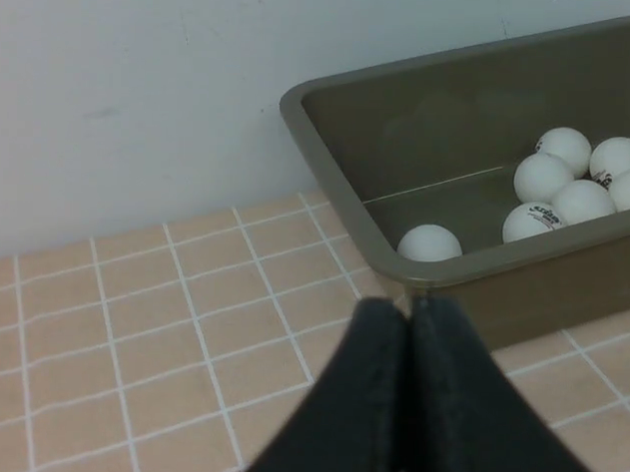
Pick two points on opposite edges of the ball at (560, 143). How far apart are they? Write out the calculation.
True size ≈ 3.6 cm
Opposite edges: (545, 133), (588, 162)
Size in pixels = √((588 - 545)² + (162 - 133)²) = 52 px
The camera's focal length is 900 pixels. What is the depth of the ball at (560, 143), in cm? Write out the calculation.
Depth = focal length × true size / size in pixels = 900 × 3.6 / 52 = 62.3 cm
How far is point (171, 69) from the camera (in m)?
0.588
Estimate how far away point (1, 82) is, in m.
0.556
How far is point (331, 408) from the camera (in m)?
0.086
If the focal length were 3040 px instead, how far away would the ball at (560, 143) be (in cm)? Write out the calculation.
Depth = focal length × true size / size in pixels = 3040 × 3.6 / 52 = 210.5 cm
